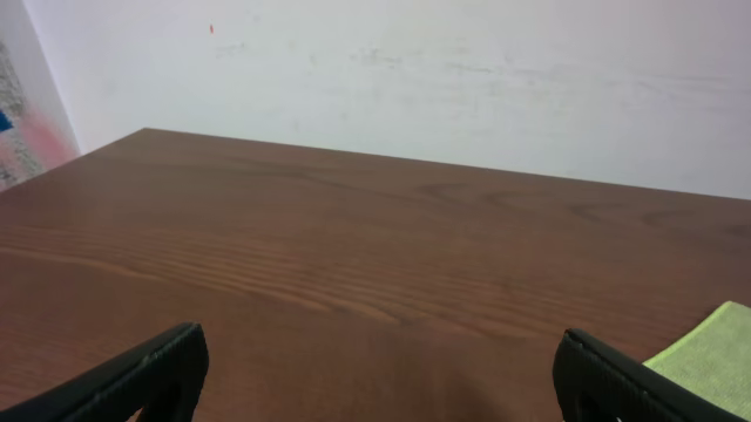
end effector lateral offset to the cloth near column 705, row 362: 259 mm to the right
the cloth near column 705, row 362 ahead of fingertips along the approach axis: 145 mm
